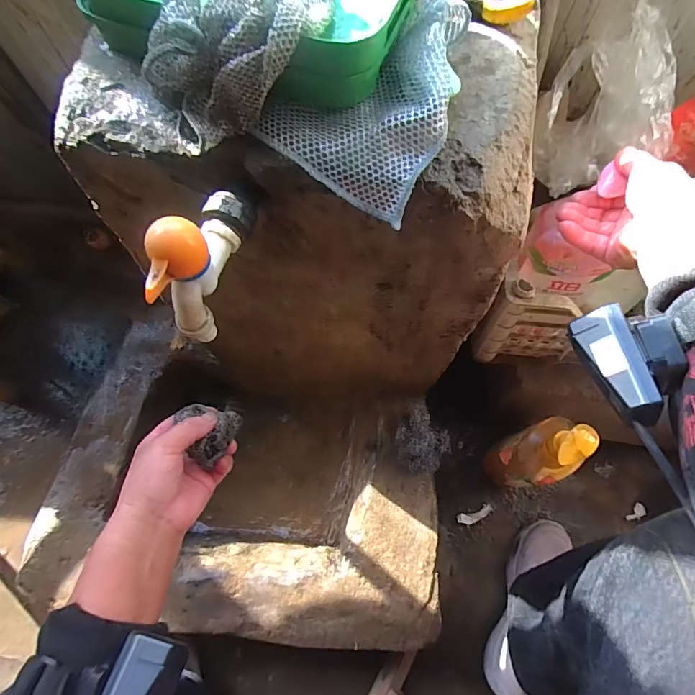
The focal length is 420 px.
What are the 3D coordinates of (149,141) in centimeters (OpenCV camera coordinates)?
(-13.0, -13.5, 27.3)

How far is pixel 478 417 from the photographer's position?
0.725 m

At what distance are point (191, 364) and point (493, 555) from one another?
0.581 m

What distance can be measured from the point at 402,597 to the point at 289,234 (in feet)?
1.555

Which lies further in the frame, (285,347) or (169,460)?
(285,347)

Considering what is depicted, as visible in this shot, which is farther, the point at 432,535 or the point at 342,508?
the point at 342,508

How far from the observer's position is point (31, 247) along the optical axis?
0.817m

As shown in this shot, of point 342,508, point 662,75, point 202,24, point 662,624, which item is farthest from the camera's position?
point 342,508

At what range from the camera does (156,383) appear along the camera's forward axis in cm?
65.0

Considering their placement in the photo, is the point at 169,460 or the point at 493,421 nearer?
the point at 169,460

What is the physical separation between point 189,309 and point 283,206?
98 mm

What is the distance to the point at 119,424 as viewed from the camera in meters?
0.627

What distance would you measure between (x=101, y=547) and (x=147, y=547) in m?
0.029

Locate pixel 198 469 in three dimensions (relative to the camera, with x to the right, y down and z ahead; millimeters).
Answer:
(-132, 108, 370)

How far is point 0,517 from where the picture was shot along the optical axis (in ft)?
2.454

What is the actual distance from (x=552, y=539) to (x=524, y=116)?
23.27 inches

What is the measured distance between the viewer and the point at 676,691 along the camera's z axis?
0.826 feet

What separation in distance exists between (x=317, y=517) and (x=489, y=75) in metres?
0.630

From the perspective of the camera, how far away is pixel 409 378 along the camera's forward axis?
21.35 inches

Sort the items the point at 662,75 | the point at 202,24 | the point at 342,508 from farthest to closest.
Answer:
1. the point at 342,508
2. the point at 662,75
3. the point at 202,24

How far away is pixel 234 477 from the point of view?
0.725 meters

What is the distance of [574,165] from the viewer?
557mm

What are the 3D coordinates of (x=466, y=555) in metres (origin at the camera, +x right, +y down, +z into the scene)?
(0.194, 0.339, 0.679)
